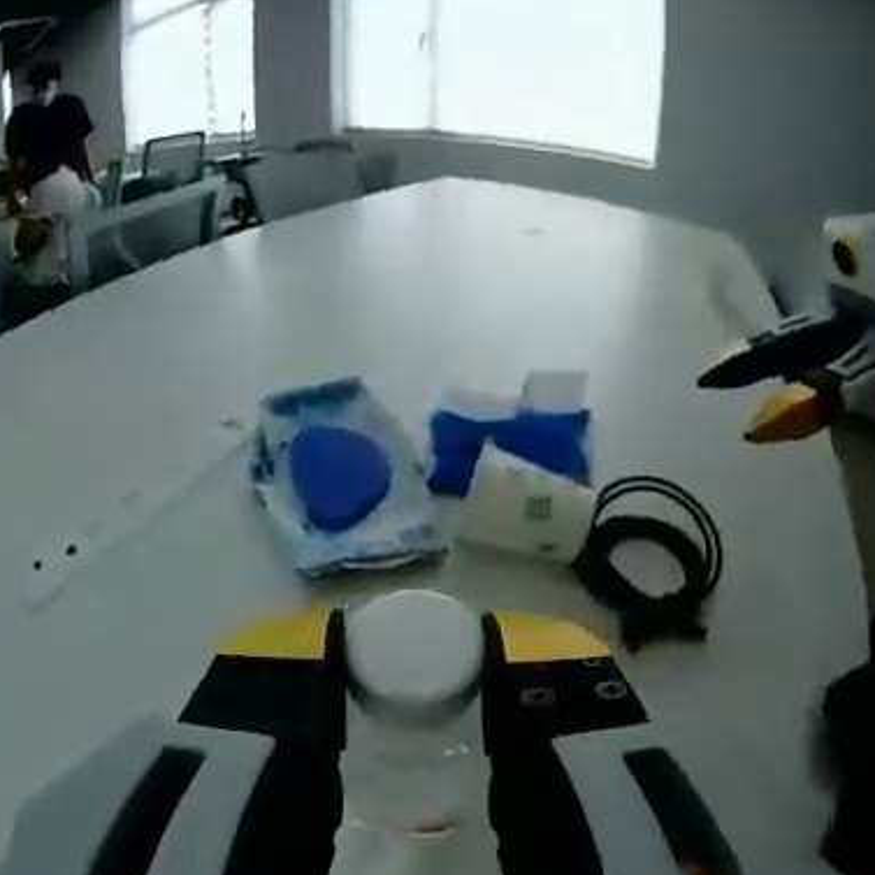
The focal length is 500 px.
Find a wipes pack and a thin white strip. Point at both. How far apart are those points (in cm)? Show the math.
Wipes pack: pixel (340, 479), depth ≈ 37.9 cm
Thin white strip: pixel (135, 523), depth ≈ 34.0 cm
Difference in the image plane ≈ 17.5 cm
Depth difference = 37.9 - 34.0 = 3.9 cm
Distance = √(difference in the image plane² + depth difference²) = √(17.5² + 3.9²) = 17.9 cm
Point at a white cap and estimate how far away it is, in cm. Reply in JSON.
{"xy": [414, 655], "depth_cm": 9.1}
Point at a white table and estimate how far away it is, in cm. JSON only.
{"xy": [483, 291], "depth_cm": 74.0}
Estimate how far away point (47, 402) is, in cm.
47.4
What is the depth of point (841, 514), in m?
0.34
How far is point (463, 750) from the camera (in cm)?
21.4
